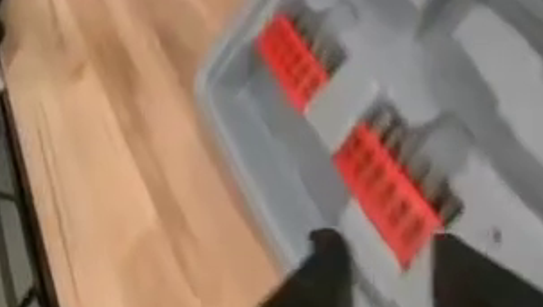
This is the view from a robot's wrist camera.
(1) Guess how far the spot at 260,234 is from the lens. (in mm) Number only.
Solution: 241
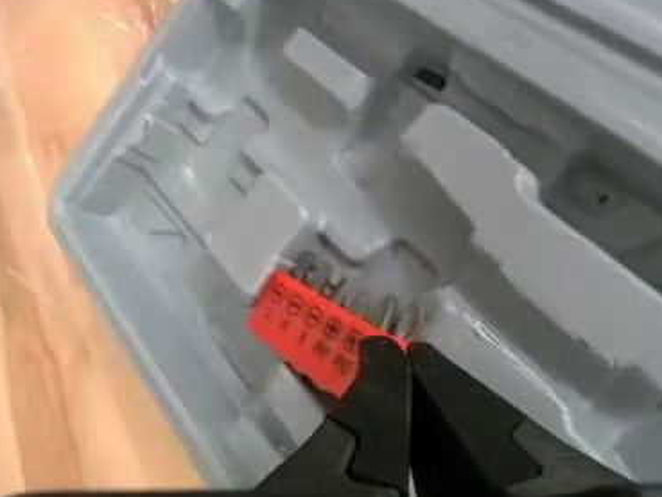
(2) Guess how far the spot at 31,18 is from the lens. (in mm) Number only.
Solution: 277
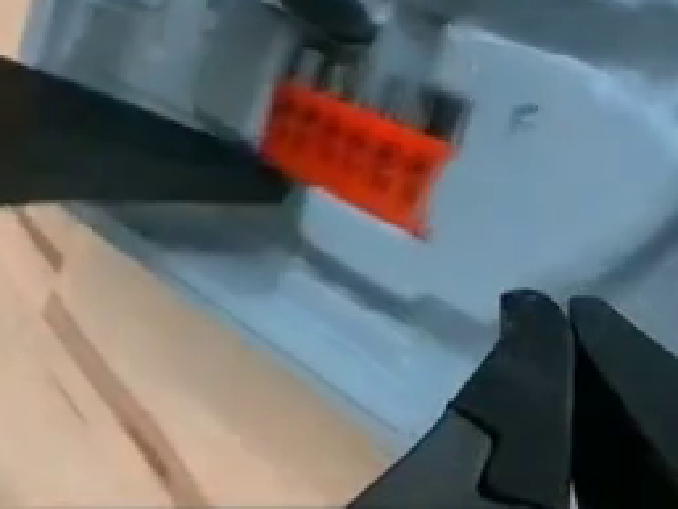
(3) Guess how far the spot at 220,262 is from the lens. (in mm) Number only.
Solution: 199
